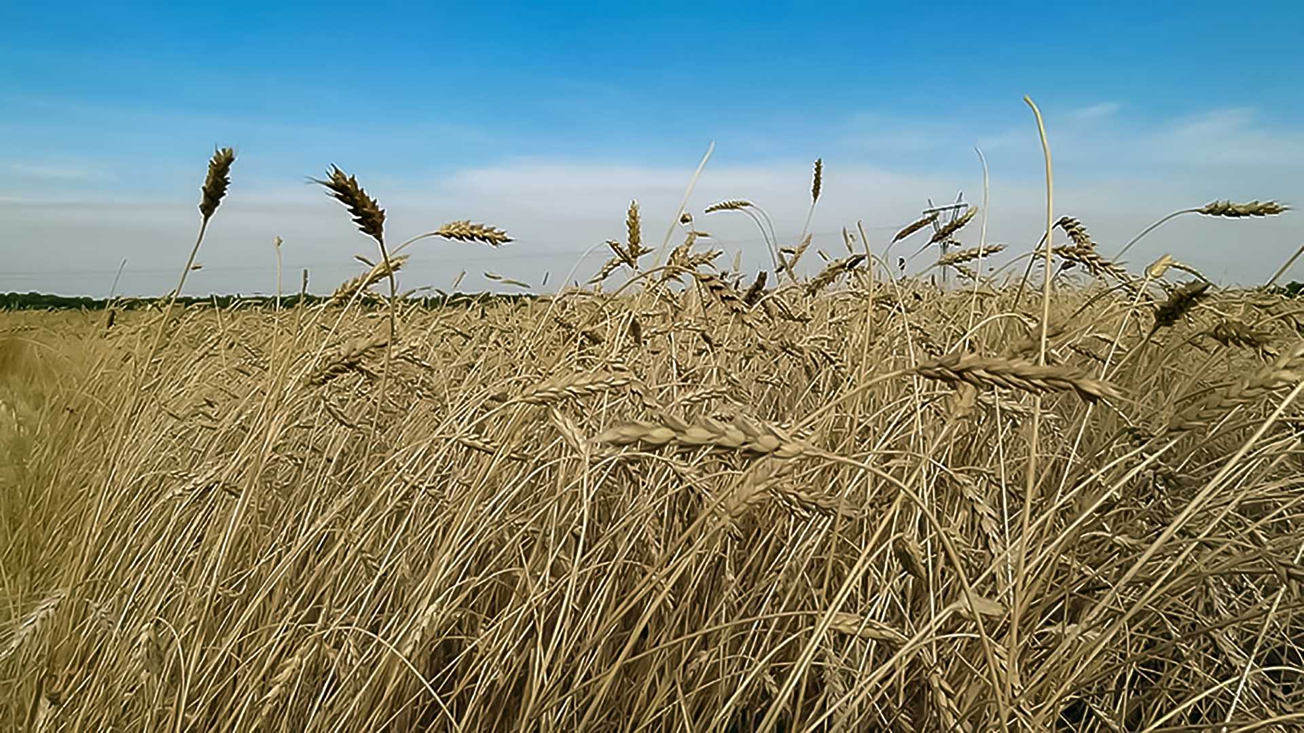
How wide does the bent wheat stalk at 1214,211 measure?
12 mm
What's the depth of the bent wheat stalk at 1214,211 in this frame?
915 mm
